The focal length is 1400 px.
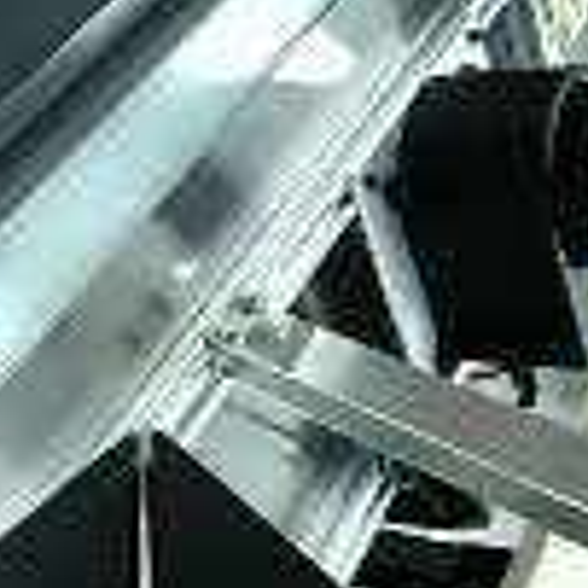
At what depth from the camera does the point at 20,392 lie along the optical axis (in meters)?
0.463

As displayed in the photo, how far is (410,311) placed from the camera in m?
0.655

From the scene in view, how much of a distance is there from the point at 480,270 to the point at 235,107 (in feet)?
0.496

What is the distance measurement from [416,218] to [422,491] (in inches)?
5.23

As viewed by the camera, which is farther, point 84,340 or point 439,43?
point 439,43

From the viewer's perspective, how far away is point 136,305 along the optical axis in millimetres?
514

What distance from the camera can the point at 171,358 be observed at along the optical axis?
52.3 cm

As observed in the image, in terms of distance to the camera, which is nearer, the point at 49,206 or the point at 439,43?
the point at 49,206

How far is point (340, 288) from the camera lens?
624 millimetres

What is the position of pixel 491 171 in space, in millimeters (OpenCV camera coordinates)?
(85, -53, 617)

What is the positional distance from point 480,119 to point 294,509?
19.0 centimetres

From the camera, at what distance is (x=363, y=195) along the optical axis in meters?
0.612

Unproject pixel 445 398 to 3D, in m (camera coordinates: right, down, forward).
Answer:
(0.049, 0.034, 0.469)

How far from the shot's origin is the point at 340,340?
1.676 ft

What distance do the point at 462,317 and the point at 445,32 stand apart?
0.460 feet

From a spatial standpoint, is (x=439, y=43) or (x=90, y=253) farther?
(x=439, y=43)

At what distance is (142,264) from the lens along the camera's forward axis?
514mm

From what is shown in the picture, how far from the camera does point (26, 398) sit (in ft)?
1.527

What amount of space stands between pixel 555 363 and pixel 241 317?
0.191 m

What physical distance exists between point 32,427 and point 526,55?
424 mm

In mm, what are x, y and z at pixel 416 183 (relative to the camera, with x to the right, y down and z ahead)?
(54, -50, 638)
